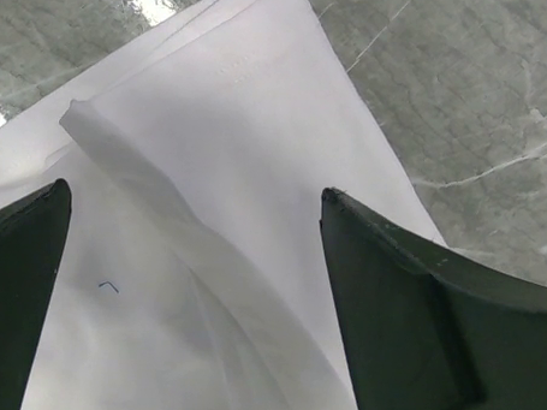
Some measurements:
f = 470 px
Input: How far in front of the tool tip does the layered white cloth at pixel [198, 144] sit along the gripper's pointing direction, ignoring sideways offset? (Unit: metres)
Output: Roughly 0.033 metres
